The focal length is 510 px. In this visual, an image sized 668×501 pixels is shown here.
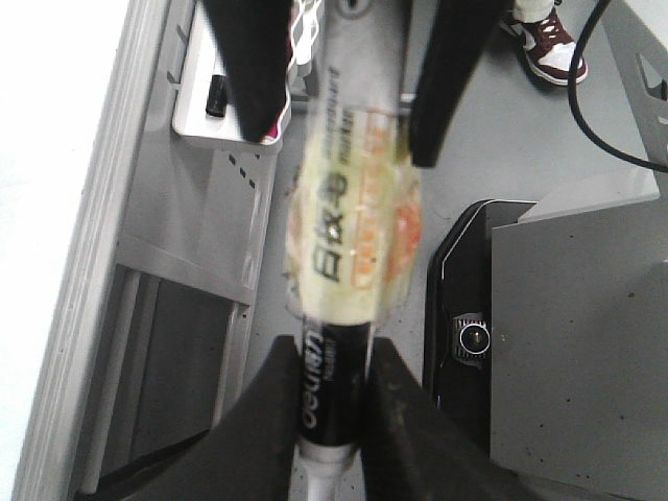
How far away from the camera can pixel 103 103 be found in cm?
24.6

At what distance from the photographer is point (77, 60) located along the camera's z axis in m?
0.24

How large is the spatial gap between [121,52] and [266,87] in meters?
0.20

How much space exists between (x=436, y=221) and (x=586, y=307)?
490mm

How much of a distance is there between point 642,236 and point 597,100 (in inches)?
27.33

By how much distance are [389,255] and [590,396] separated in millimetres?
573

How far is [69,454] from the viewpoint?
0.735 feet

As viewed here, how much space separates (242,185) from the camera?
60.6cm

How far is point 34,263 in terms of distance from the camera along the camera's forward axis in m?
0.22

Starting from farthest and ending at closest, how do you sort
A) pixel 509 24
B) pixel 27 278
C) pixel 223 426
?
pixel 509 24, pixel 27 278, pixel 223 426

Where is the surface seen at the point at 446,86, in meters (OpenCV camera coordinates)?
(0.018, -0.023, 0.082)

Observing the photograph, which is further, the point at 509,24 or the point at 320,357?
the point at 509,24

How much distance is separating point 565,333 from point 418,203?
603 mm

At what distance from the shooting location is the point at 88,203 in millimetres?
238

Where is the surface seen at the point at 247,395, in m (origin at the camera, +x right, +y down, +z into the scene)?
(-0.014, 0.028, 0.086)

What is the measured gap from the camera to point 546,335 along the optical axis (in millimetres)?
668

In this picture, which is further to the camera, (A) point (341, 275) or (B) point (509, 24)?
(B) point (509, 24)

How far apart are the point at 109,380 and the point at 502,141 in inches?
37.65

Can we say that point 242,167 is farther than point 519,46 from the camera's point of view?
No

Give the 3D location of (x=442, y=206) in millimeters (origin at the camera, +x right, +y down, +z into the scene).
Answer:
(224, -49, 1076)

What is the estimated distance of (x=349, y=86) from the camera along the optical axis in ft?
0.28

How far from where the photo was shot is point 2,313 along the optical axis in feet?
0.69

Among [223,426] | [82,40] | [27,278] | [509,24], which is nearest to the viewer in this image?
[223,426]
